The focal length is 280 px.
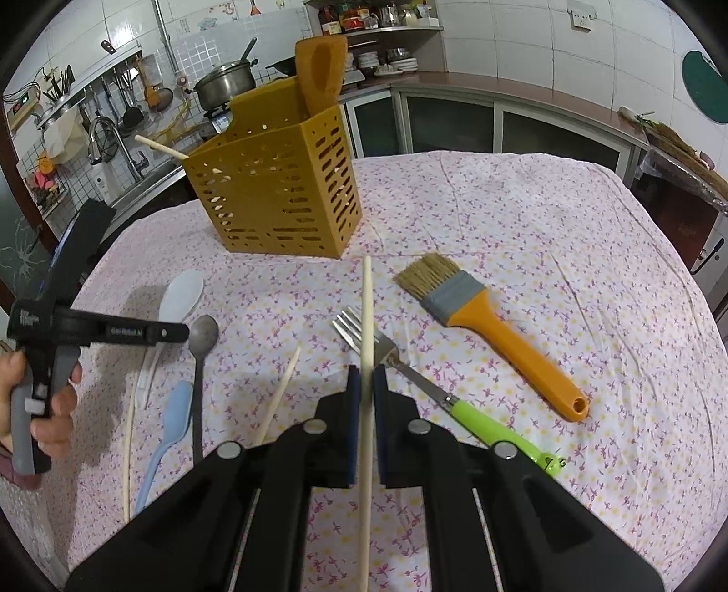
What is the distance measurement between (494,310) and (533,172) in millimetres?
259

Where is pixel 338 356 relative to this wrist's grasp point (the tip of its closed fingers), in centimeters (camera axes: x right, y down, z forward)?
(-2.0, 0.4, 6.4)

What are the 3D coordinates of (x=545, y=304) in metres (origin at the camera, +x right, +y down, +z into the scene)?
(0.139, 0.004, 0.184)

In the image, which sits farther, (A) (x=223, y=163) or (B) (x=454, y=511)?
(A) (x=223, y=163)

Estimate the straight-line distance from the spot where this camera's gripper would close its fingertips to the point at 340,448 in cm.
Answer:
6.0

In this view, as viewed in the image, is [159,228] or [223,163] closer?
[223,163]

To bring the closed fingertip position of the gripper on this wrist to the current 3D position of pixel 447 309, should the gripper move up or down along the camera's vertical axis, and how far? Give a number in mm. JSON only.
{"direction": "up", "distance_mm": 29}

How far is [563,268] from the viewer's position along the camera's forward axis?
0.651ft

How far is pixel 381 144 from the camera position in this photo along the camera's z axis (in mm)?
1206

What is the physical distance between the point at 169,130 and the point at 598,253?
1.544 meters

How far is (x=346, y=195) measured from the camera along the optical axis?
0.256 metres

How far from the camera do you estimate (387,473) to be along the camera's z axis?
6.3cm

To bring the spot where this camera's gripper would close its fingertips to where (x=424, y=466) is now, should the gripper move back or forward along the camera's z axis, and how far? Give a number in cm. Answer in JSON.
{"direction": "back", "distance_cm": 6.6}

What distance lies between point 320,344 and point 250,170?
15.6 centimetres

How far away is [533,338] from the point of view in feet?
0.548

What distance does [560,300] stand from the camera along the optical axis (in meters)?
0.182

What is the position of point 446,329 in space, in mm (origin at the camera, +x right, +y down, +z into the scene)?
(57, 21, 191)

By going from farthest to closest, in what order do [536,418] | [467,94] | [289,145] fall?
[467,94] > [289,145] > [536,418]

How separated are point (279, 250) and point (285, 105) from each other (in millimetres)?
151

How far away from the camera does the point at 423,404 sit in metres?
0.161

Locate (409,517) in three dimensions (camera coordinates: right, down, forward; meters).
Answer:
(0.025, 0.119, 0.118)

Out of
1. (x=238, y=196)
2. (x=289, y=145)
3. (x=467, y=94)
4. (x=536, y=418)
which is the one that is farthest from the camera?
(x=467, y=94)

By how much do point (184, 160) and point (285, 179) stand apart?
12.0 cm

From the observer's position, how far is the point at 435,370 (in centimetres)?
17.3

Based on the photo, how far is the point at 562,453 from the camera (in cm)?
11.7

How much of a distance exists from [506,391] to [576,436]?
0.059m

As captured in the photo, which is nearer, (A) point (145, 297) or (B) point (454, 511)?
(B) point (454, 511)
